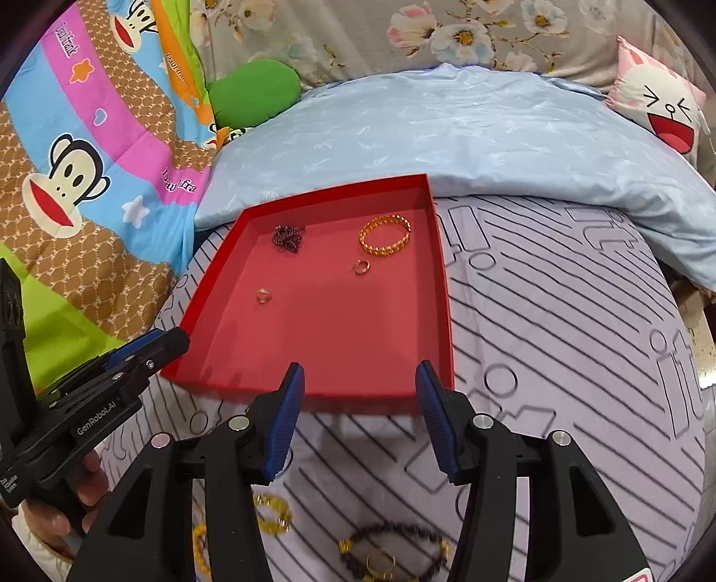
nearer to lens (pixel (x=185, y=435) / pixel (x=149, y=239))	pixel (x=185, y=435)
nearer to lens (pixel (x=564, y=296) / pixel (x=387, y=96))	pixel (x=564, y=296)
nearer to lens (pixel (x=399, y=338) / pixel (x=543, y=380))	pixel (x=543, y=380)
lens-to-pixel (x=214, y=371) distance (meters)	0.246
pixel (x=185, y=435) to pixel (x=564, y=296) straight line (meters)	0.378
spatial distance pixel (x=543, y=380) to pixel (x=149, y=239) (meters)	0.585
